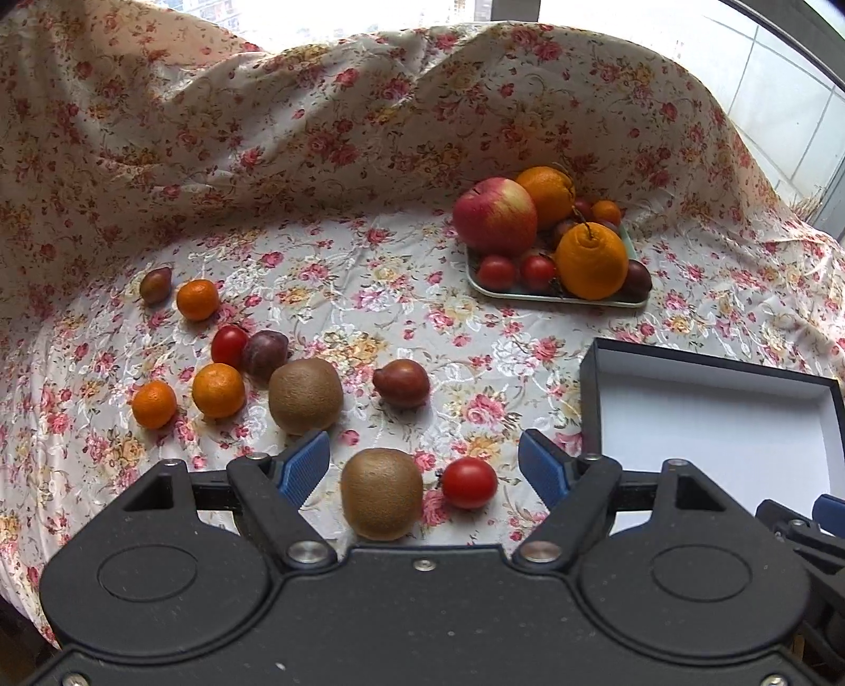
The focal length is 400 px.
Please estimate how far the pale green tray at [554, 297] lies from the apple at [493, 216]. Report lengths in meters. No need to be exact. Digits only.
0.09
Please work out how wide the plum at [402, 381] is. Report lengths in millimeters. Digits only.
37
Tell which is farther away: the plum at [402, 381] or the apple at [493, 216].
apple
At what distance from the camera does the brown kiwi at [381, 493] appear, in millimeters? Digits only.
217
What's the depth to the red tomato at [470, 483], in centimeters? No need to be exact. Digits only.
24
